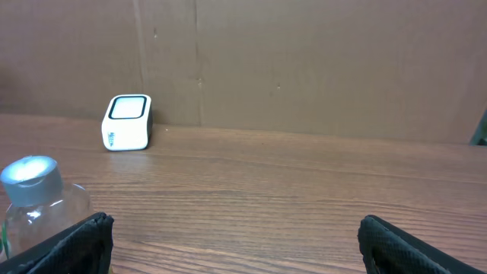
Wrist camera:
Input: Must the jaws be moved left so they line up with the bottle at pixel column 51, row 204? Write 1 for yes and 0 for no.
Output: 1
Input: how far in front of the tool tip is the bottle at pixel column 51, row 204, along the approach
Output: 6.9 cm
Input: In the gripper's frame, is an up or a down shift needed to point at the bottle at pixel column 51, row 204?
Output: down
